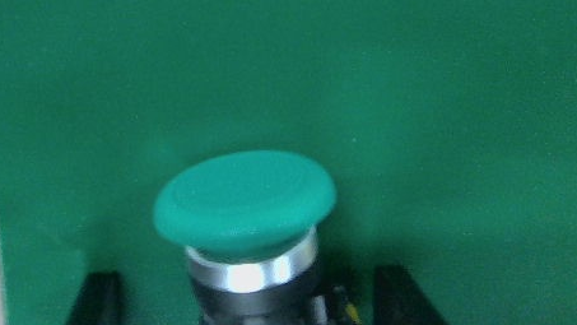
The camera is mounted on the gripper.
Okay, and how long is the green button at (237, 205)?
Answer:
1.6 inches
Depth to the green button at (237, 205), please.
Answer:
4.9 inches
